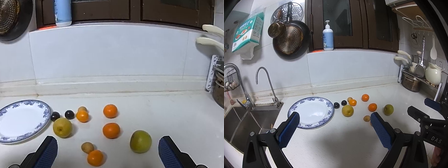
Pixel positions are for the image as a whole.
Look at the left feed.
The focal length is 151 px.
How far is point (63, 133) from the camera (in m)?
0.340
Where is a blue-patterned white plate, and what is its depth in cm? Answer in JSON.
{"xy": [20, 120], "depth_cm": 40.6}
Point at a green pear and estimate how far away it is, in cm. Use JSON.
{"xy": [141, 141], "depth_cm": 29.5}
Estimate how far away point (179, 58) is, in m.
0.529
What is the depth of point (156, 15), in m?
0.508
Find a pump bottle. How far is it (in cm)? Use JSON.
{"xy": [62, 5], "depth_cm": 42.8}
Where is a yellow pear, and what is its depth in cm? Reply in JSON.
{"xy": [62, 128], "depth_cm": 34.0}
